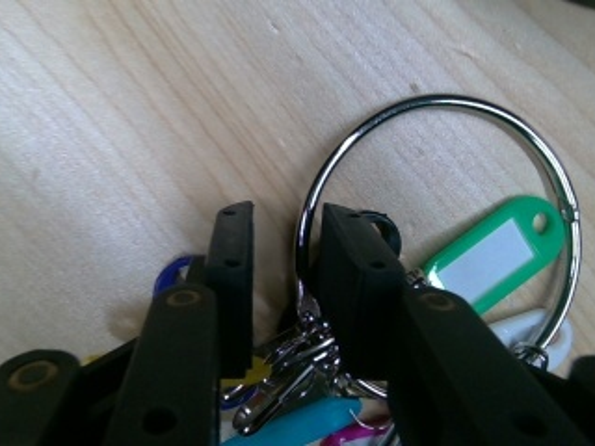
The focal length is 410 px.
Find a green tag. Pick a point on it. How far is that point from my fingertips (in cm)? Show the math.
Where the fingertips would meet: pixel (286, 246), depth ≈ 11.2 cm
Green tag: pixel (491, 255), depth ≈ 11.5 cm
Ahead = object depth - fingertip depth = 11.5 - 11.2 = 0.3 cm
Right of the fingertips ≈ 5.9 cm
Down from the fingertips ≈ 0.3 cm
Distance = √(ahead² + right² + down²) = √(0.3² + 5.9² + 0.3²) = 5.9 cm
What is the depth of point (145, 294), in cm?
11.6
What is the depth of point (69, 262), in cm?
11.2
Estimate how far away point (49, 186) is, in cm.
10.7
